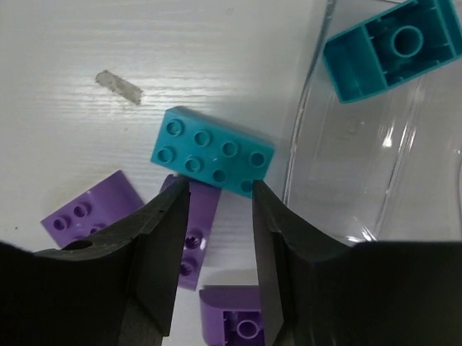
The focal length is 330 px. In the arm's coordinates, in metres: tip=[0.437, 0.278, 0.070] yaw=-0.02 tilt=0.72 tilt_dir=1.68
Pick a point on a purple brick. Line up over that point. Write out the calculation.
Purple brick: at (111, 199)
Going straight down, the gripper lands at: (227, 172)
Gap right in the picture ≈ -0.069 m
Gap up in the picture ≈ -0.019 m
Picture right, in the arm's axes = (cos(yaw), sin(yaw)) = (cos(-0.02), sin(-0.02)) = (1.000, -0.020)
Picture up, in the arm's axes = (-sin(yaw), cos(yaw)) = (0.020, 1.000)
Move = gap right * picture right + gap up * picture up = -0.069 * (1.000, -0.020) + (-0.019) * (0.020, 1.000) = (-0.069, -0.018) m
Target = tip + move = (0.437, 0.278) + (-0.069, -0.018) = (0.368, 0.260) m
Length of the move = sqrt((-0.069)^2 + (-0.018)^2) = 0.071 m
Lined up before the move (within 0.02 m)? 0.071 >= 0.02, so no
